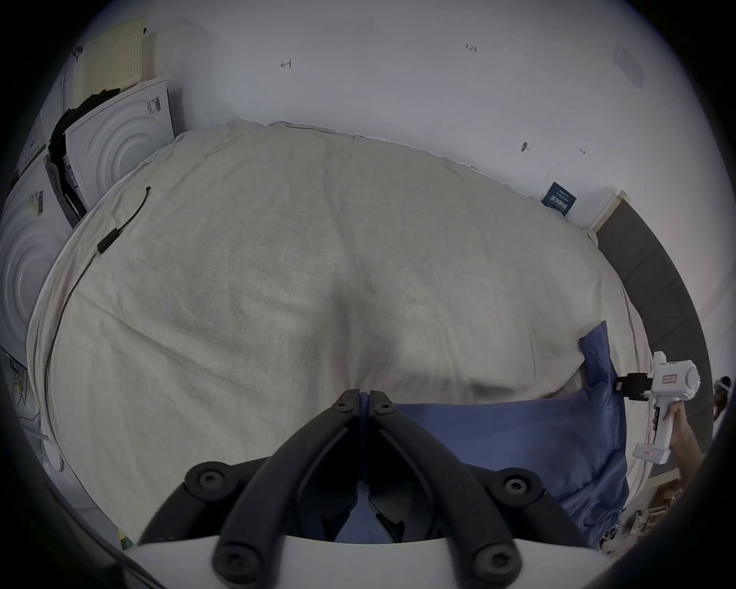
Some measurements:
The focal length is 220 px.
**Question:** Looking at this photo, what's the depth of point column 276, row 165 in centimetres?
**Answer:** 39.5 centimetres

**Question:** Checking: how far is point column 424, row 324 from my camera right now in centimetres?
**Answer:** 24.4 centimetres

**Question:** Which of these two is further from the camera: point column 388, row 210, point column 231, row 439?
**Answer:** point column 388, row 210

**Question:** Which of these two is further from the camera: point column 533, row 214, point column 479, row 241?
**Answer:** point column 533, row 214

